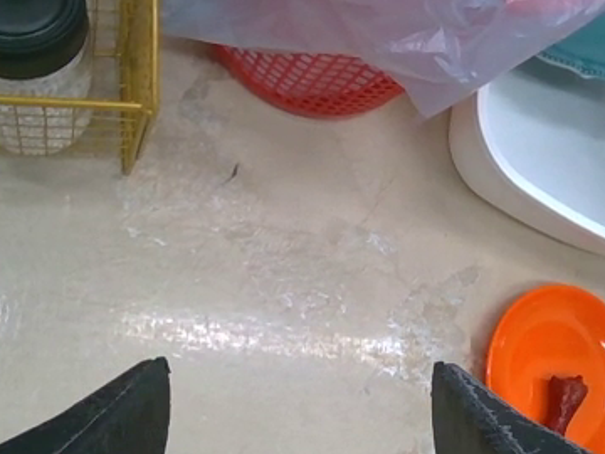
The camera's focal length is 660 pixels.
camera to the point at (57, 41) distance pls 292 mm
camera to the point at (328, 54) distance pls 383 mm
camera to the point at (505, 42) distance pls 298 mm
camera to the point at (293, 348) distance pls 444 mm
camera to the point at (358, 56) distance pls 330 mm
